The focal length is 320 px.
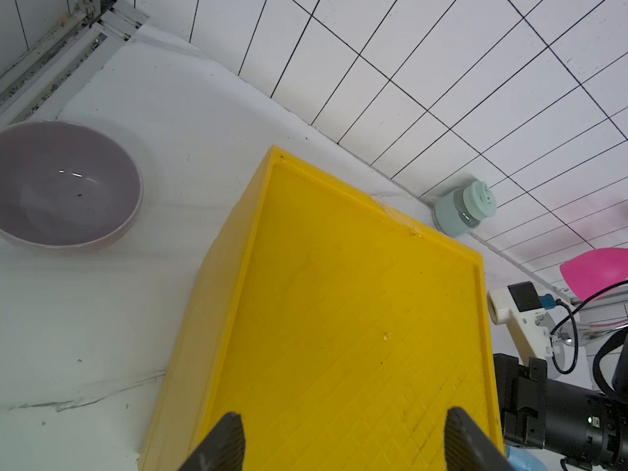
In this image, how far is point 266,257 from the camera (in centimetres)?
17.3

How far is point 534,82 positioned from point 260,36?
392 millimetres

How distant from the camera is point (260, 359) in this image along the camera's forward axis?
153mm

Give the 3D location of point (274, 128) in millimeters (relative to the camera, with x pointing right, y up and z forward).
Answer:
(-59, 155, 500)

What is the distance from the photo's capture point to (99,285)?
12.71 inches

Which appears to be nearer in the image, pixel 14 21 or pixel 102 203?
pixel 102 203

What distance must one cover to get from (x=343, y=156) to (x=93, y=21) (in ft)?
1.247

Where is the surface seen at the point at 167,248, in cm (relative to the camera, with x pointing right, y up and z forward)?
(-16.0, -1.4, 36.3)

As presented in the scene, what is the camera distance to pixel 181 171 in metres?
0.403

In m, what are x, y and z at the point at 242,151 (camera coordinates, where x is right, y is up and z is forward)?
(-0.098, 0.110, 0.457)

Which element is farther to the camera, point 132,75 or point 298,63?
point 298,63

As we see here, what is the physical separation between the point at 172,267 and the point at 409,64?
0.400 meters

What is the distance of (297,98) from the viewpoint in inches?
20.83

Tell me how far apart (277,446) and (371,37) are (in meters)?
0.460

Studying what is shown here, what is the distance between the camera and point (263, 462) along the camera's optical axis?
5.46 inches

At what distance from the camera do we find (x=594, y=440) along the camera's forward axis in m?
0.234

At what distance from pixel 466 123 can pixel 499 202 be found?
7.83 inches

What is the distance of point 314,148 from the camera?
20.73 inches

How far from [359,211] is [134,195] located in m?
0.222

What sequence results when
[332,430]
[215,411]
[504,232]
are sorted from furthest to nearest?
[504,232]
[332,430]
[215,411]

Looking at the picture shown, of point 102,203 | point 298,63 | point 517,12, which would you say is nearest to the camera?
point 102,203

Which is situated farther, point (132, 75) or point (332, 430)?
point (132, 75)

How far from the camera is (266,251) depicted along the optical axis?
175 millimetres
